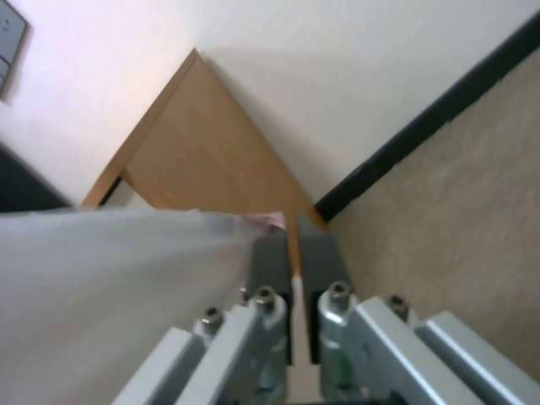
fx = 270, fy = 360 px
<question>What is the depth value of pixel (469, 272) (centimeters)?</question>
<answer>About 41 cm from the camera.</answer>
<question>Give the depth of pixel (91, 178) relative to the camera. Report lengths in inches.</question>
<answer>The depth is 26 in.</answer>
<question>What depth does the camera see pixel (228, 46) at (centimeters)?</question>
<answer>It's 51 cm away.</answer>
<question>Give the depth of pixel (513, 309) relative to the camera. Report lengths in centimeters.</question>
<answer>The depth is 36 cm.</answer>
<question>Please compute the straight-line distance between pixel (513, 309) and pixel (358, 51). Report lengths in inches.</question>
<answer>Roughly 15 in in a straight line.</answer>
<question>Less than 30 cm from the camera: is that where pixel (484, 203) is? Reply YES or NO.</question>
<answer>NO.</answer>
